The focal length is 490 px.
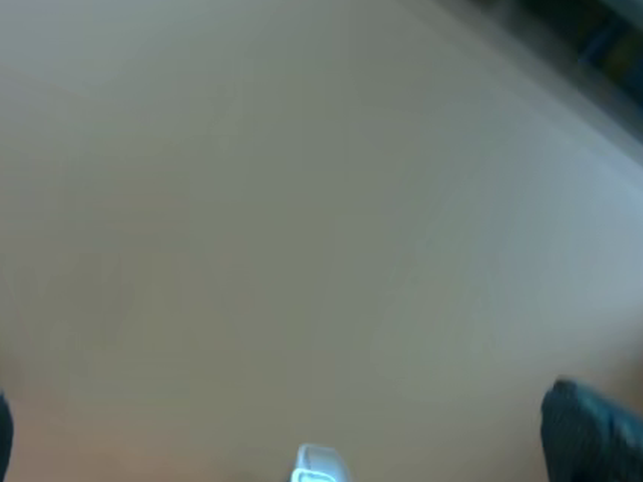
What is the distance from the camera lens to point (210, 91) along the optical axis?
2.017ft

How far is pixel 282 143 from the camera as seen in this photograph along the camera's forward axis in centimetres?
65.1

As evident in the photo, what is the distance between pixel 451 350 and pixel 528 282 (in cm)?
16.2

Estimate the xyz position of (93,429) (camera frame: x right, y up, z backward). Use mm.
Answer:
(-306, -253, -640)

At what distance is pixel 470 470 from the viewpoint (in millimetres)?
847

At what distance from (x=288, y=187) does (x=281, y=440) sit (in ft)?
1.27

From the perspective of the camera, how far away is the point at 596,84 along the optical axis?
0.75m

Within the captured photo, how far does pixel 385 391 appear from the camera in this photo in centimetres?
77.4

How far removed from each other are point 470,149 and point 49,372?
664 mm

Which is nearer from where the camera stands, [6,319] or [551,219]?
[6,319]

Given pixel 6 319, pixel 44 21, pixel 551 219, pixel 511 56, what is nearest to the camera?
pixel 44 21

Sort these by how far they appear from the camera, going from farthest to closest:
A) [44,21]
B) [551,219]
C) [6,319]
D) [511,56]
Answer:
[551,219] → [511,56] → [6,319] → [44,21]

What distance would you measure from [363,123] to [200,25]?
0.24 metres

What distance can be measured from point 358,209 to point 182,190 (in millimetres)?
242

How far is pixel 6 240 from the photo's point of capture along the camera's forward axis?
59.6cm

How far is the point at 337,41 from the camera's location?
0.64m

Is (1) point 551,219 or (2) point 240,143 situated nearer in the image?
(2) point 240,143

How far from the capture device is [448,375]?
0.79m

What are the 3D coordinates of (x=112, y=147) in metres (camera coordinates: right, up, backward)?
(-0.263, 0.118, -0.603)

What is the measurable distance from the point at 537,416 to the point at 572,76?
0.55m

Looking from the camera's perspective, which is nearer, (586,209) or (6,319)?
(6,319)

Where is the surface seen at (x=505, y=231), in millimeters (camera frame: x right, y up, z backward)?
(276, 15, -760)

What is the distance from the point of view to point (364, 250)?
0.71 metres
